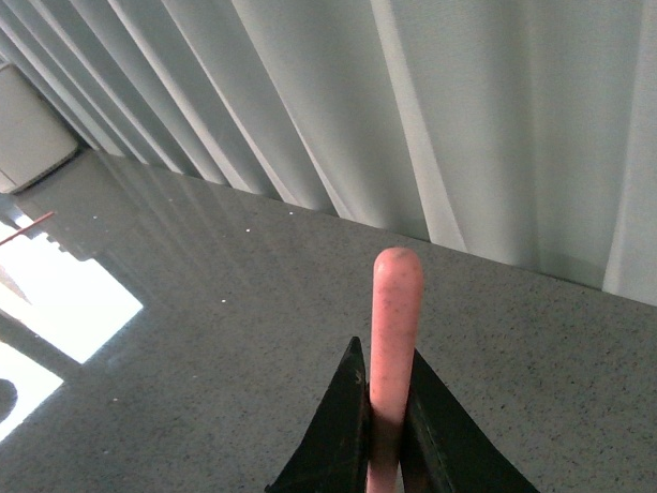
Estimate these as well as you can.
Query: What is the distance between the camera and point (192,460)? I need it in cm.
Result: 43.4 cm
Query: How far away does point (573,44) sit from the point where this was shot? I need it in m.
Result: 0.305 m
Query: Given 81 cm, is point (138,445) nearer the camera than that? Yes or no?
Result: yes
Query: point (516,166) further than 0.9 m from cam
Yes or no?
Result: no
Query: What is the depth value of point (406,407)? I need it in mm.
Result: 76 mm
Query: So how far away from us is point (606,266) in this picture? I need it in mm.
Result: 393 mm
